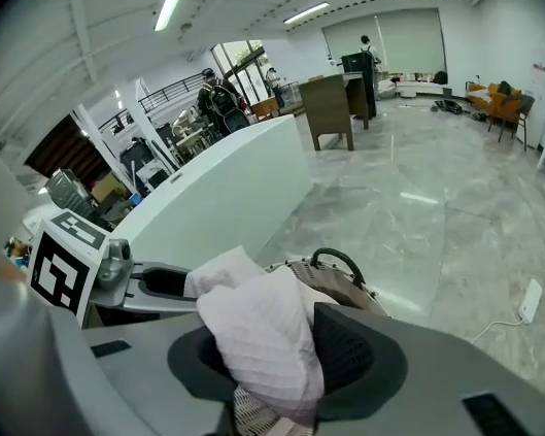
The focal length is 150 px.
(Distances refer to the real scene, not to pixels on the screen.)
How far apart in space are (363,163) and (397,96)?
4335 mm

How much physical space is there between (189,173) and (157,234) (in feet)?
1.627

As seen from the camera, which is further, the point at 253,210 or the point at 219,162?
the point at 253,210

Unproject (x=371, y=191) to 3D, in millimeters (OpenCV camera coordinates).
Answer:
(669, -189, 938)

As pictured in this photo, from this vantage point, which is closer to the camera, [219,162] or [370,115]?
[219,162]

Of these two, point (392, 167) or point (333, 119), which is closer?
point (392, 167)

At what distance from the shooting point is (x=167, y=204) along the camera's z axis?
1.784 feet

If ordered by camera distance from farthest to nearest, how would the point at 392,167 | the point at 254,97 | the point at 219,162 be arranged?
1. the point at 254,97
2. the point at 392,167
3. the point at 219,162

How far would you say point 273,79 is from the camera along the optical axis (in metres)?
4.630

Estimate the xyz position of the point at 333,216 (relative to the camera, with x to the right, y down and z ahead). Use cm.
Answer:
(37.2, -0.8, 91.2)

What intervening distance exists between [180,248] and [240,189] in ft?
1.266

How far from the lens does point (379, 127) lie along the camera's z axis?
5.511 ft

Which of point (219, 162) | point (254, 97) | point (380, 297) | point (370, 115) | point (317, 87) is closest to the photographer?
point (380, 297)

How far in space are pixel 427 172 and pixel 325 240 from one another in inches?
38.85

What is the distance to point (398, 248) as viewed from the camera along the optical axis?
60.2 centimetres

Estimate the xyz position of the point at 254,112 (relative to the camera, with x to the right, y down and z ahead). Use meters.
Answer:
(-0.503, -2.822, 3.785)

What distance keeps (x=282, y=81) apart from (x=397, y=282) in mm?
6689

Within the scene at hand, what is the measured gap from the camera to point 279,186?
954 millimetres

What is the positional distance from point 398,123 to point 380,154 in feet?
3.702

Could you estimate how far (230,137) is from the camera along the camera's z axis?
121.3cm

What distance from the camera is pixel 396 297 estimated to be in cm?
47.1

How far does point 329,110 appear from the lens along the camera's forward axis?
1292mm

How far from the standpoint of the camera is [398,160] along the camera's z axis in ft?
3.484
